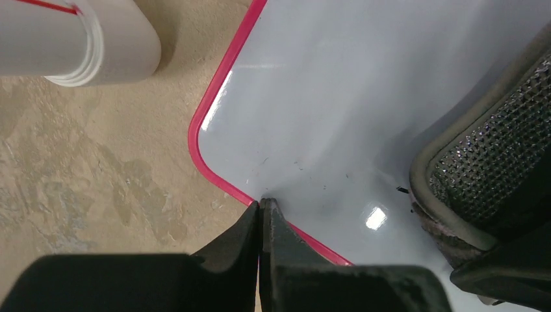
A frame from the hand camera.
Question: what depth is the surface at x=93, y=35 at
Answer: 0.093 meters

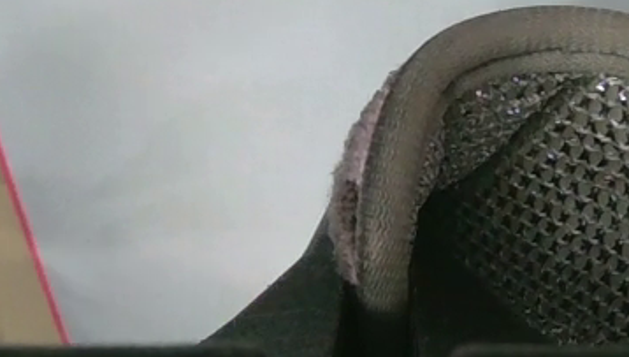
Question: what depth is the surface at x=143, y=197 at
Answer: 0.246 meters

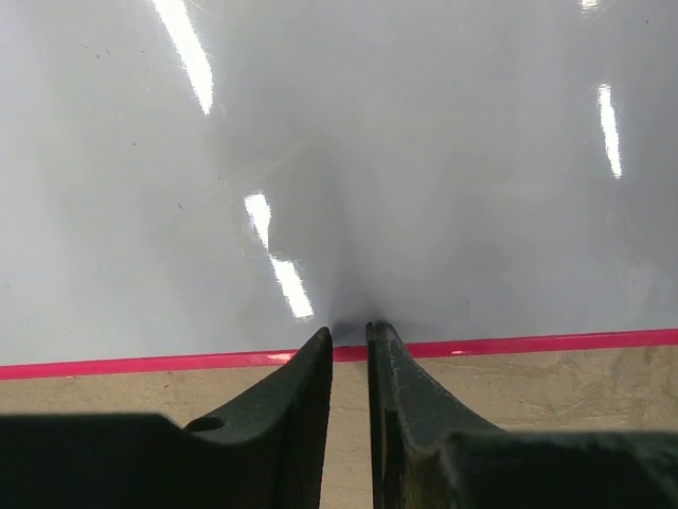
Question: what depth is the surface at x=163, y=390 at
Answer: 0.174 meters

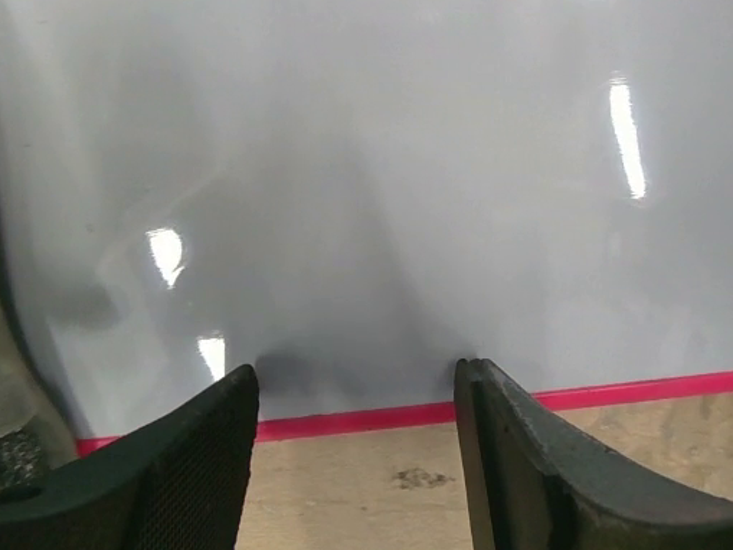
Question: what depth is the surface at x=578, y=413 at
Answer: 0.159 meters

